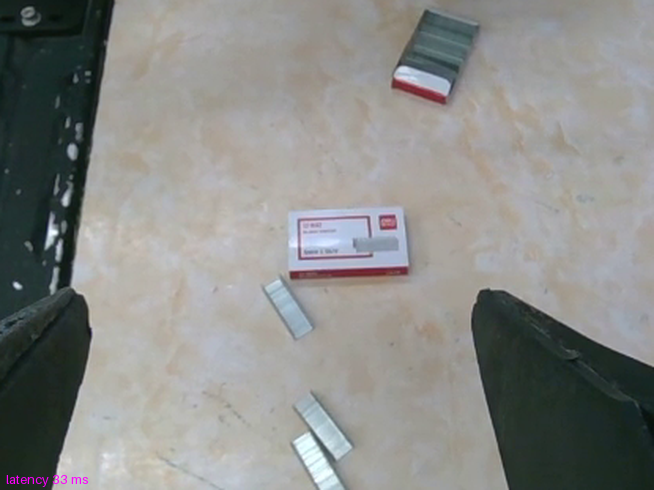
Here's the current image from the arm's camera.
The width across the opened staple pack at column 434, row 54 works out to 1.5 inches.
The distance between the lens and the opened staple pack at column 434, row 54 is 18.1 inches.
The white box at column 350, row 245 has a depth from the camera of 15.5 inches.
